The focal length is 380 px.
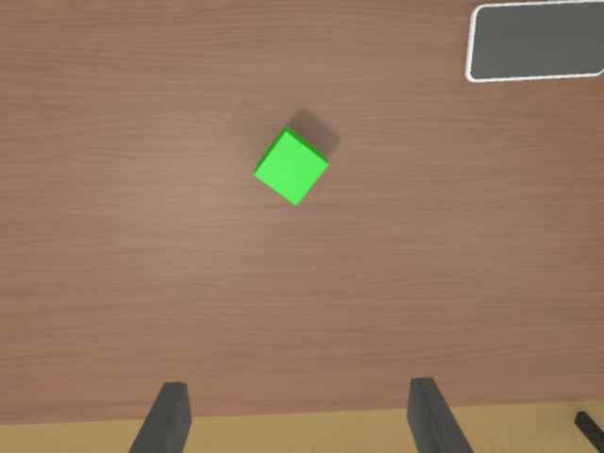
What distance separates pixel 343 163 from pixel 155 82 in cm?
21.0

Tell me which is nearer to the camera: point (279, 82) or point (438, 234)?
point (279, 82)

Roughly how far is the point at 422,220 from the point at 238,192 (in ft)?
0.707

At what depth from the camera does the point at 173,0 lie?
0.356 metres

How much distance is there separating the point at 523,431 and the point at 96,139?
206.8cm

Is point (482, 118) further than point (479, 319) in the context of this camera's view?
No

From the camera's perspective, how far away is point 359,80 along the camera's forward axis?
0.389m

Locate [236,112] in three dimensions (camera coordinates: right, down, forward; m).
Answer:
(-0.068, -0.118, 0.395)

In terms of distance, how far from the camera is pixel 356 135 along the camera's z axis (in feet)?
1.341

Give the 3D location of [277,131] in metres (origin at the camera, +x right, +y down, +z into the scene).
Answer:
(-0.025, -0.100, 0.404)

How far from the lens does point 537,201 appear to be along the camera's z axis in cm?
44.6

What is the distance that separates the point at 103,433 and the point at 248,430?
2.007 ft

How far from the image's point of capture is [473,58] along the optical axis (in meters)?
0.378

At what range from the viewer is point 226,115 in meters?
0.395

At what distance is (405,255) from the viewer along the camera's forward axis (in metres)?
0.463

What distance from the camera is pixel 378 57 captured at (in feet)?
1.253

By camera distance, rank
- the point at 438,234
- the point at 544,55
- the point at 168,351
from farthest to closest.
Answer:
1. the point at 168,351
2. the point at 438,234
3. the point at 544,55
